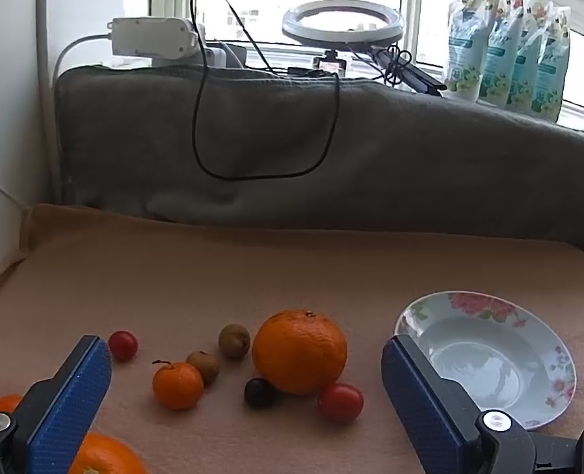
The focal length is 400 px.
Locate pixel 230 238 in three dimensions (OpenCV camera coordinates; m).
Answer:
(-0.074, 0.002, 0.481)

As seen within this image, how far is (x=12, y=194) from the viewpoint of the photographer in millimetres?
373

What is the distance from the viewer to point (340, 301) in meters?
0.406

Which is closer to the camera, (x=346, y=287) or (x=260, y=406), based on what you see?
(x=260, y=406)

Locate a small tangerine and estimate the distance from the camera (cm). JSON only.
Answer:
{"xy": [177, 384], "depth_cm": 26.0}

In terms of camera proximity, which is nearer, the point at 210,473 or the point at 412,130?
the point at 210,473

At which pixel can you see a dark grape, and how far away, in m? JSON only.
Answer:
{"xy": [259, 393], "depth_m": 0.278}

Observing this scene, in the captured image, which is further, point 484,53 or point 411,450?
point 484,53

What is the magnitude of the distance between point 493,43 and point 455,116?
286 mm

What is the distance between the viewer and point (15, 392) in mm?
241

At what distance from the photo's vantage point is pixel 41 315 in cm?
32.3

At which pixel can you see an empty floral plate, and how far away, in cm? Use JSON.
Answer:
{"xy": [488, 364], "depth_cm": 33.0}

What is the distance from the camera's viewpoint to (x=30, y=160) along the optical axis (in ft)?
1.332

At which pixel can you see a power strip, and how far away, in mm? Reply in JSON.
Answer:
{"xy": [150, 34], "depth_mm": 413}

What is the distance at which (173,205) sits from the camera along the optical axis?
0.478m

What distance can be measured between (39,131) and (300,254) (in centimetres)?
36.4

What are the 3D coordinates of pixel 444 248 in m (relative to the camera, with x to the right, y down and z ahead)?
(0.203, 0.015, 0.504)

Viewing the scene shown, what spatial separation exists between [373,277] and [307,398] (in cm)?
19.0

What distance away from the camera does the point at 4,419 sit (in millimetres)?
63

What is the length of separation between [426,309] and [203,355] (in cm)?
21.1

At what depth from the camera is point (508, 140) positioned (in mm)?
464
